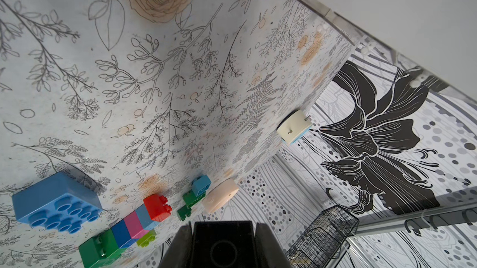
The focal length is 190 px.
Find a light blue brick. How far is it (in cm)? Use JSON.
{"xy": [201, 184], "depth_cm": 37.5}
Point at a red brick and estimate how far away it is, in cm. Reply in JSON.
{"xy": [157, 207], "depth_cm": 28.8}
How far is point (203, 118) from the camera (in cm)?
22.9
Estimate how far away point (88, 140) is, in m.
0.14
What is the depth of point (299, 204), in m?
0.89
